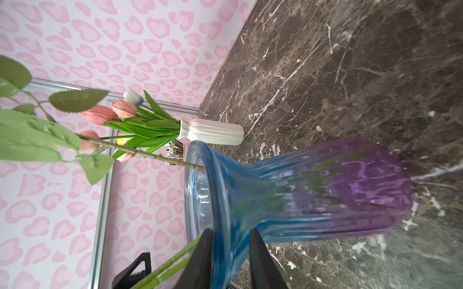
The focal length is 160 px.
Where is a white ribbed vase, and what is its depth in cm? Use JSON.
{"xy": [211, 131], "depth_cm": 43.0}
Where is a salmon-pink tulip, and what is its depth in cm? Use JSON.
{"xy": [124, 108], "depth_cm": 30.3}
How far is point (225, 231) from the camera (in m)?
0.088
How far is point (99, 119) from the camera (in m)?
0.294
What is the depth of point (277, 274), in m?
0.063
